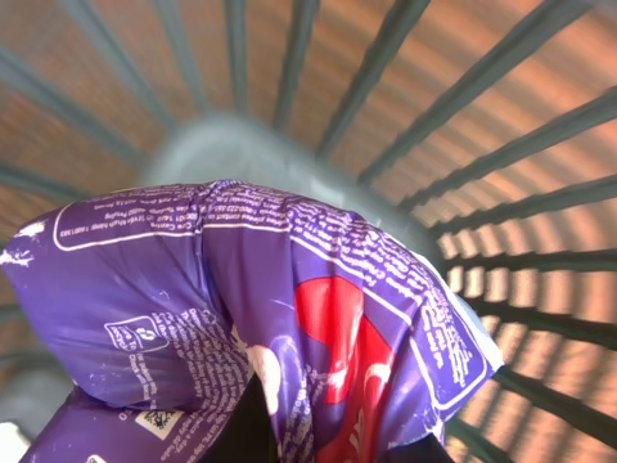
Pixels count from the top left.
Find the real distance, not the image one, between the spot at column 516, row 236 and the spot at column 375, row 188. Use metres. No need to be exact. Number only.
0.10
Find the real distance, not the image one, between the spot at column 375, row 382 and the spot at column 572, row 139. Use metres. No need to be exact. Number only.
0.13
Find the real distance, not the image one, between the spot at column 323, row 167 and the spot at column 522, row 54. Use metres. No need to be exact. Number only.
0.18
